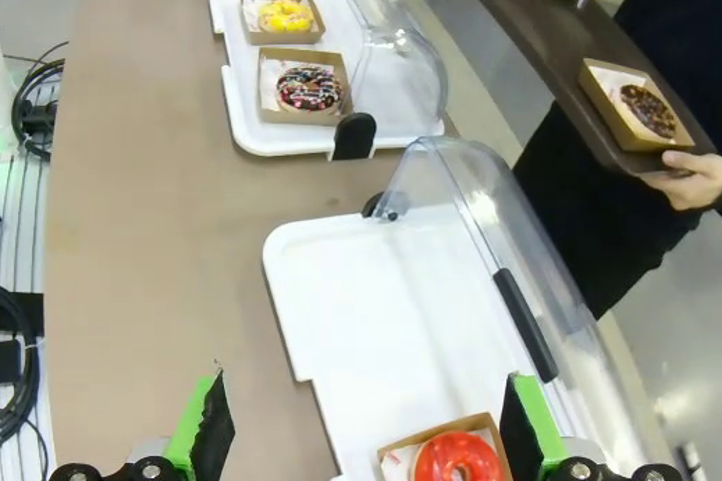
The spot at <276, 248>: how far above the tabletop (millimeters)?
27 mm.
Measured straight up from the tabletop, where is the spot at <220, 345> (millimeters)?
0 mm.
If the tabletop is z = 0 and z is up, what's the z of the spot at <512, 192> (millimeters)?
175 mm.
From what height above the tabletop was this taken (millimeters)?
495 mm.
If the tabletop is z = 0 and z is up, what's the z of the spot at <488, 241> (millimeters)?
188 mm.
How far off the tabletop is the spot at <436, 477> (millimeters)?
35 mm.
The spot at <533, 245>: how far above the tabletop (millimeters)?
181 mm.
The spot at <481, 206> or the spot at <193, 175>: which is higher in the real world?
The spot at <481, 206>.
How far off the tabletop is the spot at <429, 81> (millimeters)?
108 mm.
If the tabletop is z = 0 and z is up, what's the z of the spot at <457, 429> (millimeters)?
29 mm.
